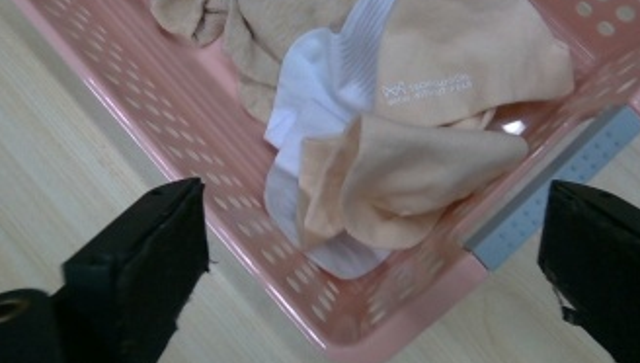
Prompt: The spot @ <594, 149> — depth?
Response: 0.151 meters

Prompt: Distance of the folded beige sock @ <410, 178> from the lens?
Response: 0.185 meters

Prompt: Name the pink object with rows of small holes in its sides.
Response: A plastic basket

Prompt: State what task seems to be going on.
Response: Handling socks in a basket

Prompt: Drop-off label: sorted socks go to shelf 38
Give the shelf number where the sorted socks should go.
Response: Shelf 38

Prompt: Who's closer to the camera, the surface at <34, 116> or the surface at <480, 233>?
Response: The surface at <480, 233>

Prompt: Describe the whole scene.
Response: A pink perforated plastic basket holding beige and white socks sits on a light wood-grain surface. A blue-grey strip runs along part of the basket's rim. Two dark gripper fingers reach in from the left and right edges of the view.

